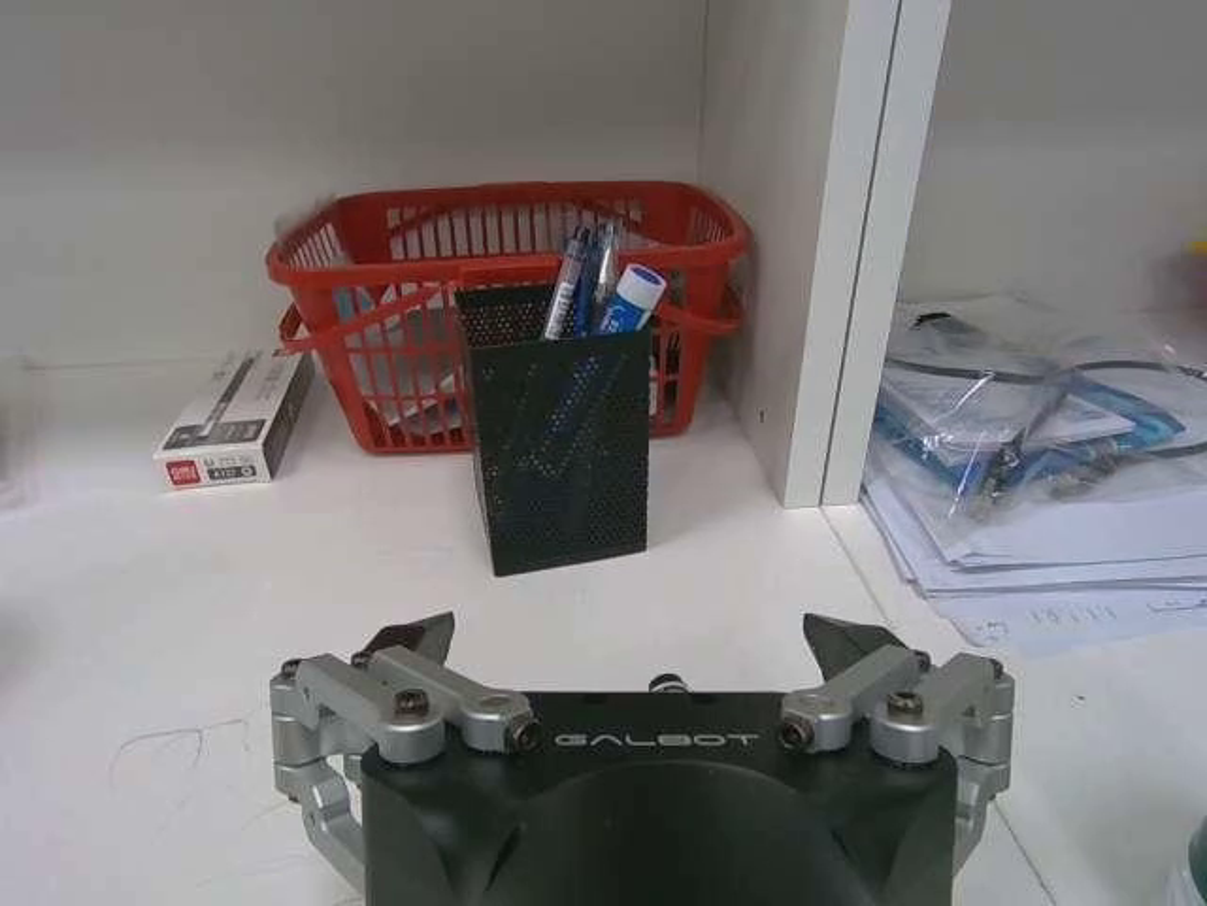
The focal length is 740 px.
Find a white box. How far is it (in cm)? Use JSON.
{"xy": [234, 414], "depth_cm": 42.4}
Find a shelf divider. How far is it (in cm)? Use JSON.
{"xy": [849, 246], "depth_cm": 30.2}
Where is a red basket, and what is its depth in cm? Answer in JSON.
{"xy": [510, 268], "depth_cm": 34.2}
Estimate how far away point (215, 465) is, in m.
0.393
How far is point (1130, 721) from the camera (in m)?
0.256
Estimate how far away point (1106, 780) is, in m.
0.237
